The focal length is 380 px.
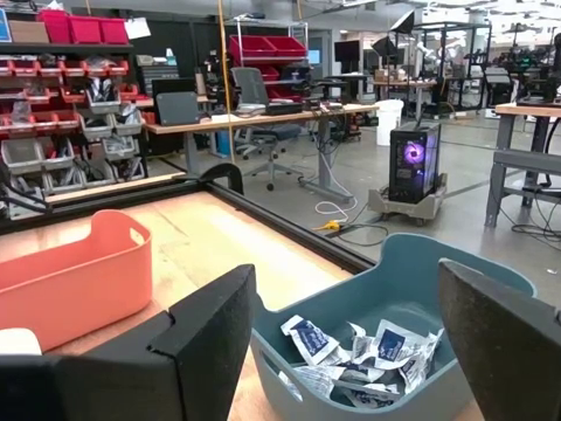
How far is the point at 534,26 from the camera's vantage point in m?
4.65

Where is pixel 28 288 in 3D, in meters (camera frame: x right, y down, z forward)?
(-0.210, 0.065, 0.327)

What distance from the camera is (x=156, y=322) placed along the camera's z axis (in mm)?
70

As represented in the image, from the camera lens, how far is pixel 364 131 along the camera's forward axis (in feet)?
18.87

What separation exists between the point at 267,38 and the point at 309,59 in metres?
0.77

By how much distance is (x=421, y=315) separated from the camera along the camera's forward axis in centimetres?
35.9

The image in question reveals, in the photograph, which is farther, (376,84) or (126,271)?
(376,84)

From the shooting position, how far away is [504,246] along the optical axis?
2.32 m

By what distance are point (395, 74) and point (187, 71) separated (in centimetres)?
294.9

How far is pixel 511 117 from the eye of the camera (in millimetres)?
2302

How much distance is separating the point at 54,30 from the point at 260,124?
1.30m

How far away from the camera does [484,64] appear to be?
4952mm

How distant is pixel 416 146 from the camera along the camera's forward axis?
2.56m

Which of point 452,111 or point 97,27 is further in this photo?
point 452,111

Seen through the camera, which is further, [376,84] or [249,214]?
[376,84]

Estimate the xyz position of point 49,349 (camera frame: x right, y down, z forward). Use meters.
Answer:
(-0.214, 0.129, 0.362)

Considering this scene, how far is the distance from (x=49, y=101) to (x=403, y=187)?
2.30m

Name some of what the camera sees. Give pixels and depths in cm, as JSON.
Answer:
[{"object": "teal tray", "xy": [400, 269], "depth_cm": 37.1}]
